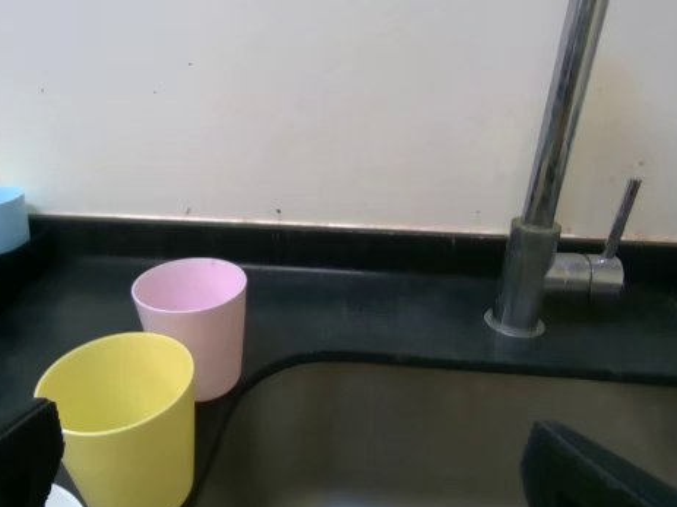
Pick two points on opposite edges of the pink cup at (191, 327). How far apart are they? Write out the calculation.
True size ≈ 6.5 cm
Endpoints: (143, 325), (242, 330)
Size in the image = √((242 - 143)² + (330 - 325)²) = 99 px
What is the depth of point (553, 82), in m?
0.34
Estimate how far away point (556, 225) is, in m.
0.37
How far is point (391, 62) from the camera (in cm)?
42.5
